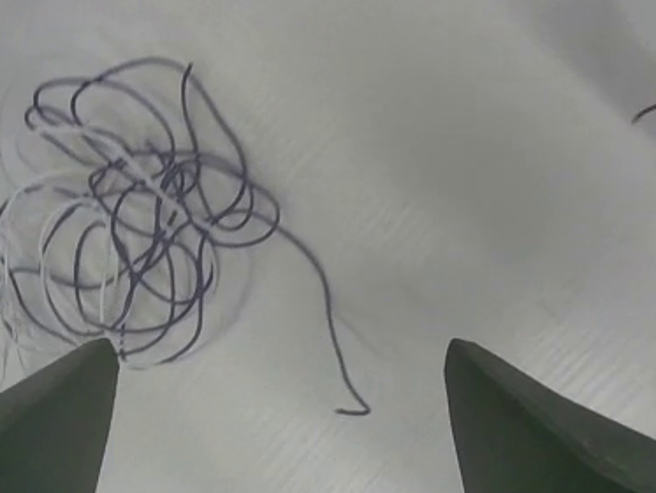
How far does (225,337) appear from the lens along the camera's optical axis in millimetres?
313

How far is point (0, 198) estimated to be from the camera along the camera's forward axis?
0.337m

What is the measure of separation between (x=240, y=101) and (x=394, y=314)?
11.8 centimetres

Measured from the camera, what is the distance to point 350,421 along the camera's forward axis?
0.988 feet

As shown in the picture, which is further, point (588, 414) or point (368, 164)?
point (368, 164)

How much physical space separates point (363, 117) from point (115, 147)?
11.9 cm

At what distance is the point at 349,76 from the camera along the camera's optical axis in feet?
0.998

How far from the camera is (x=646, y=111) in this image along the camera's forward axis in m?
0.281

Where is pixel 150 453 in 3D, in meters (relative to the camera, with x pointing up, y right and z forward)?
(-0.099, -0.086, 0.319)

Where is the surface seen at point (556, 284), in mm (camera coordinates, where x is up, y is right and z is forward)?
(-16, 93, 286)

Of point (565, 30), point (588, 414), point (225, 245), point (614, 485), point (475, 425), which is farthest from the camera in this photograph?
point (225, 245)

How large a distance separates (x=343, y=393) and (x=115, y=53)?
0.192 metres

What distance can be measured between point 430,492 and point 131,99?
225 millimetres

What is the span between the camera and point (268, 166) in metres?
0.310

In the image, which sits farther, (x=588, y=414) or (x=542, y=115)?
(x=542, y=115)

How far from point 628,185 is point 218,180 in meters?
0.172

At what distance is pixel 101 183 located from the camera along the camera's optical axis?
32.6cm

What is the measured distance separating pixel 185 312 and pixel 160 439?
6.3 centimetres

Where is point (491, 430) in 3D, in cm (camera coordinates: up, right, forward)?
(-3.2, 2.9, 12.1)

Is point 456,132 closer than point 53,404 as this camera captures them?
No

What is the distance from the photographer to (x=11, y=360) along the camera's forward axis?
335 mm

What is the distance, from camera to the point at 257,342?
0.310m

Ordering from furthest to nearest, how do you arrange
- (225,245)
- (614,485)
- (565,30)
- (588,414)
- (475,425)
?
(225,245)
(565,30)
(475,425)
(588,414)
(614,485)
